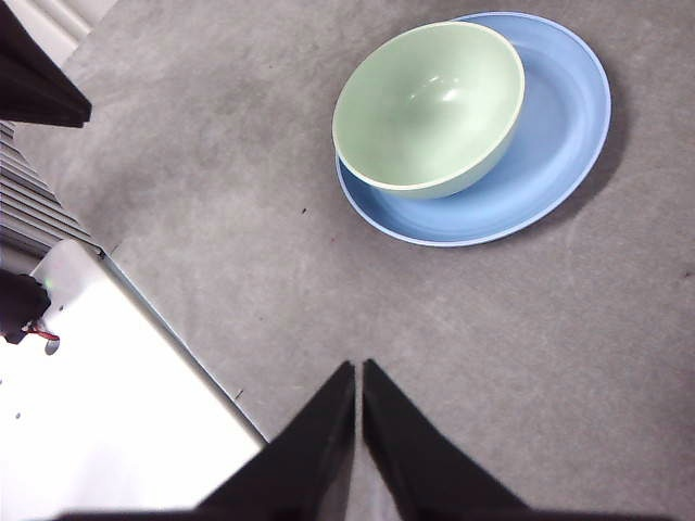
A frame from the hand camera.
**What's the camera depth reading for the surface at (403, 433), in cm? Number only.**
8.5

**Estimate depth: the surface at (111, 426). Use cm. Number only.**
41.6

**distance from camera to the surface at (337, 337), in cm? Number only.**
36.7

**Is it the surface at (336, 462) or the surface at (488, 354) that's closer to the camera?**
surface at (336, 462)

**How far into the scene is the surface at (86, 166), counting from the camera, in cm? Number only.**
56.7

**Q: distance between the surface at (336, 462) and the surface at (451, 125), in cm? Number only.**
34.3

